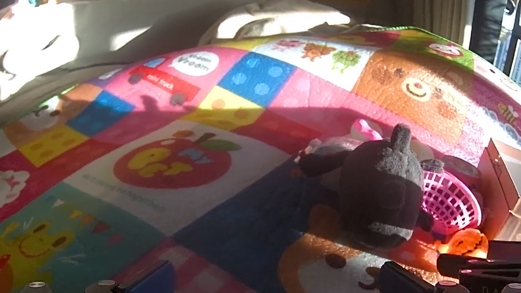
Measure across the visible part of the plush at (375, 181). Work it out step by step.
True span: about 8.5 cm
Endpoints: (364, 142), (394, 247)
Span in the image = sqrt((394 - 364)^2 + (247 - 142)^2) = 109 px
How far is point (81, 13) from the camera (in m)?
1.018
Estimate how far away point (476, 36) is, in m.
0.924
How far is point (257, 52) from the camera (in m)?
0.532
